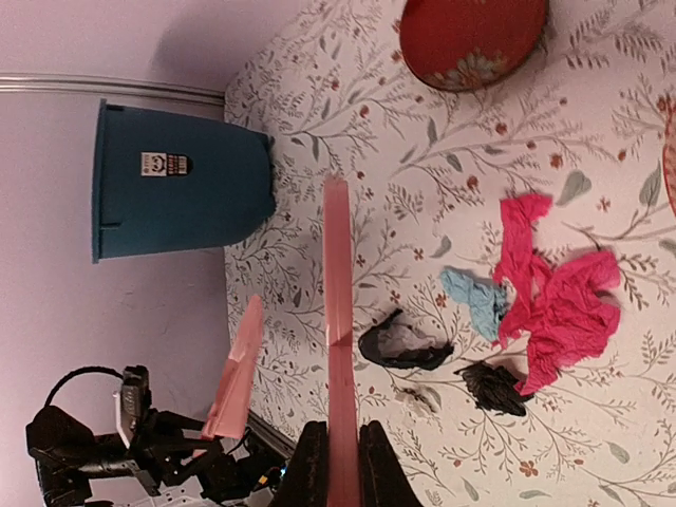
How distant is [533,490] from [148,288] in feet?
2.424

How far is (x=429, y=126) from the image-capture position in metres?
0.321

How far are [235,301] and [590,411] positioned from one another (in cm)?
63.0

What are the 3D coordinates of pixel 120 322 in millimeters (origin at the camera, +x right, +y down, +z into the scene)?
(-452, 146, 642)

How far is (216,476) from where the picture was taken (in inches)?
20.07

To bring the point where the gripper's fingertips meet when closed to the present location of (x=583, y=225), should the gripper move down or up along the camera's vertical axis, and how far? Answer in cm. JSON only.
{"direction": "up", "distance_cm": 7.1}

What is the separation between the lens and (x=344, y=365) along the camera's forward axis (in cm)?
11.7

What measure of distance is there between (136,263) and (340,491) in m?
0.734

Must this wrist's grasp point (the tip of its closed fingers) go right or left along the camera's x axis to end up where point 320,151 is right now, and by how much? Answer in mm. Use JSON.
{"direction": "left", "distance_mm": 26}

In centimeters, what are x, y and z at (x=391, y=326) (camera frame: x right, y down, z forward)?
(5.4, 7.8, 36.7)

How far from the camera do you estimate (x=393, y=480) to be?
0.064m

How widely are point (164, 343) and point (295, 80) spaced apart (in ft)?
1.930

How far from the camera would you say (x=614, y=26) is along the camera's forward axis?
0.575 ft

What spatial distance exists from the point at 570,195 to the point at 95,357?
2.654 feet

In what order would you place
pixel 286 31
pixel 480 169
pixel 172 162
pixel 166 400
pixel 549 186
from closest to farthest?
1. pixel 549 186
2. pixel 480 169
3. pixel 172 162
4. pixel 286 31
5. pixel 166 400

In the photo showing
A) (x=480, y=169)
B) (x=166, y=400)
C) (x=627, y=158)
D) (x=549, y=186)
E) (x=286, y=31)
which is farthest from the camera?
(x=166, y=400)

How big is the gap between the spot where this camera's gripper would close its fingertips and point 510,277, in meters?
0.220

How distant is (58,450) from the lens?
25.9 cm

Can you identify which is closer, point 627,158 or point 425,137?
point 627,158

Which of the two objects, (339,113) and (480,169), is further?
(339,113)

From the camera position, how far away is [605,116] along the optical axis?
195 mm

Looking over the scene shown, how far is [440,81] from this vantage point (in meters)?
0.289

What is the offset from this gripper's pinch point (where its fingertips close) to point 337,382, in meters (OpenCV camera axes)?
(-0.002, -0.011, 0.015)

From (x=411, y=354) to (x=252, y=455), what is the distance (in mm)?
443

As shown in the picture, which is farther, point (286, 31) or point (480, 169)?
point (286, 31)

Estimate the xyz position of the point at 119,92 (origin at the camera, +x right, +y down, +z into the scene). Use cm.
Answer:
(-47.2, -34.2, 62.3)

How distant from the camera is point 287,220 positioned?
52.6 centimetres
